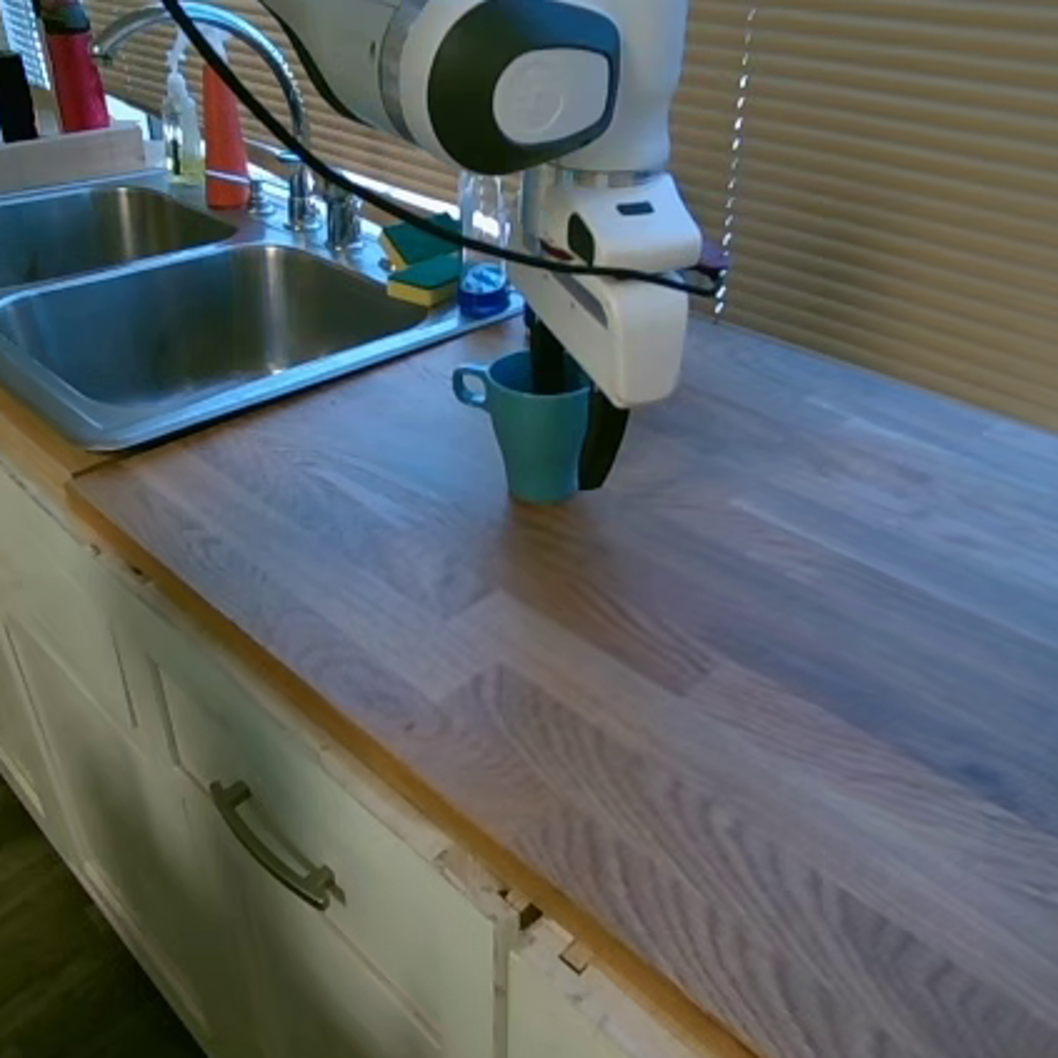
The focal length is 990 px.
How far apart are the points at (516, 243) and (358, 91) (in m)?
0.194
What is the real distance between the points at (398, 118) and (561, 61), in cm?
8.7
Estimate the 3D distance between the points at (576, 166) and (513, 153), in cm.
7.6
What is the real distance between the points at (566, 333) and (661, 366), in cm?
8.8
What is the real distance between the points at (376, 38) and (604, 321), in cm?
19.4
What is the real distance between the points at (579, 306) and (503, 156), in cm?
13.5
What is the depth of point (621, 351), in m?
0.547
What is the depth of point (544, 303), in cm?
65.6
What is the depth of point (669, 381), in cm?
56.6
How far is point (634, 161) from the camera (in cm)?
54.4
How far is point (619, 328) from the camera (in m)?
0.541
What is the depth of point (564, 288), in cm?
61.9
